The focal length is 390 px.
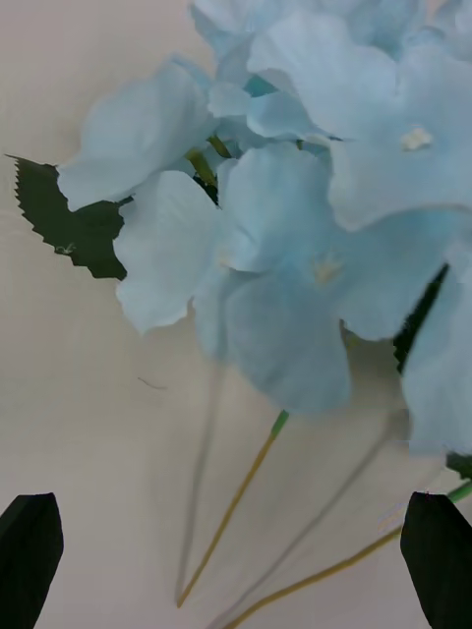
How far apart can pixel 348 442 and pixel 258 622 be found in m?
0.124

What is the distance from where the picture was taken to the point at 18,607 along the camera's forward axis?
8.0 cm

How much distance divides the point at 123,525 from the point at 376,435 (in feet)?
0.472

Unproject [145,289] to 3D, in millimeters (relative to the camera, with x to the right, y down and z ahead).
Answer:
(-22, -6, 97)

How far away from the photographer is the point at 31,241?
0.559 feet

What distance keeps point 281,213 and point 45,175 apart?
0.135 metres

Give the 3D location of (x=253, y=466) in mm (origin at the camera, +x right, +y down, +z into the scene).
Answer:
(10, 81, 204)

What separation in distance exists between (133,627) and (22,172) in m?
0.248

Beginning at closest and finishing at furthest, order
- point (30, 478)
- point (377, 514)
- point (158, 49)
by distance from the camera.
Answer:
1. point (158, 49)
2. point (30, 478)
3. point (377, 514)

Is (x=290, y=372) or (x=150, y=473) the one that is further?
(x=150, y=473)

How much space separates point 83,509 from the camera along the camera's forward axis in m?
0.199

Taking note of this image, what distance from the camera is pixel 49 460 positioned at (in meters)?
0.192

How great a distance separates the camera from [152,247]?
0.310 ft

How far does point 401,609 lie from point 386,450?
0.112 m

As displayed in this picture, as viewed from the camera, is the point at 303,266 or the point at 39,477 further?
the point at 39,477

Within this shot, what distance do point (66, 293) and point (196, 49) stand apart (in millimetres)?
120

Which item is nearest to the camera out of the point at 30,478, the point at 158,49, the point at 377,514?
the point at 158,49

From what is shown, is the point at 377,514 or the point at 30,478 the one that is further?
the point at 377,514

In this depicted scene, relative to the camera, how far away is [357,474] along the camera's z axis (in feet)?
0.698

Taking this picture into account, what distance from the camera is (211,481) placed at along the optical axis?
0.668 ft

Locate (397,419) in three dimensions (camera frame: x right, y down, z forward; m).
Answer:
(0.089, 0.057, 0.208)

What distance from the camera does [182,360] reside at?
0.189 meters

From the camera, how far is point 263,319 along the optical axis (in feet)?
0.261
